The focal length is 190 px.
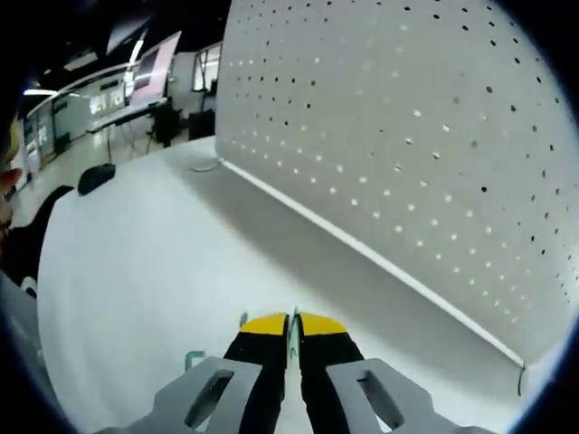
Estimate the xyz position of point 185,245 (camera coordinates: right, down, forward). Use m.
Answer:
(-0.106, 0.022, 0.169)

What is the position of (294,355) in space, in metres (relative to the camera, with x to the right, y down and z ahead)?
(0.001, 0.094, 0.112)

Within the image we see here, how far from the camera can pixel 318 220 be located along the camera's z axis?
0.22m

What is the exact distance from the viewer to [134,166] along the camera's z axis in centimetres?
27.8

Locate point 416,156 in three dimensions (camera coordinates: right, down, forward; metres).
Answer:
(0.099, -0.054, 0.124)

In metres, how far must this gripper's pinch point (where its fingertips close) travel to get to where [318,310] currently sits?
0.02

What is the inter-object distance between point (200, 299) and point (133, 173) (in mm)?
306

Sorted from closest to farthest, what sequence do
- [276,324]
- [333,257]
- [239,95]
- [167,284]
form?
[276,324] < [167,284] < [333,257] < [239,95]

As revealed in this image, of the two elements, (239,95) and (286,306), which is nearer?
(286,306)

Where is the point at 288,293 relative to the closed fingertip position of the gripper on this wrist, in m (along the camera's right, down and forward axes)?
(-0.015, 0.003, 0.024)

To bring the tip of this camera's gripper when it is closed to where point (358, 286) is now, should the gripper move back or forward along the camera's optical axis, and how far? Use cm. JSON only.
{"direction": "forward", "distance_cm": 3.8}

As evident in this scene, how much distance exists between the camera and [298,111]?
0.18 meters

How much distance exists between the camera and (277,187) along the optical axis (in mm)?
249

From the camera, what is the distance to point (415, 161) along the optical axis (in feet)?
0.41

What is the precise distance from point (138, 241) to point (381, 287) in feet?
0.84

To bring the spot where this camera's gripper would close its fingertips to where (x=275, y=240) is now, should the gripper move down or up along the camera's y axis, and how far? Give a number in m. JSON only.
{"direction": "up", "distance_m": 0.038}

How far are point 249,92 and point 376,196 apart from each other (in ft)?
0.67

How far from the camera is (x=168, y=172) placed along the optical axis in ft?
0.90

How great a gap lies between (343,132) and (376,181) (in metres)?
0.05

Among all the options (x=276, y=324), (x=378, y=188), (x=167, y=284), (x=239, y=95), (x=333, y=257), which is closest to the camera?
(x=276, y=324)

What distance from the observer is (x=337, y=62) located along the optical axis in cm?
12.4

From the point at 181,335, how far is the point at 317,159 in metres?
0.20

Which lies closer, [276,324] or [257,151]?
[276,324]

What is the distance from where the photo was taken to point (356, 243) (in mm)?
201

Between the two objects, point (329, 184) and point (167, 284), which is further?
point (329, 184)

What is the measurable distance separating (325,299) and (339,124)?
0.16 meters

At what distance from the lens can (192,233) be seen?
0.18 metres
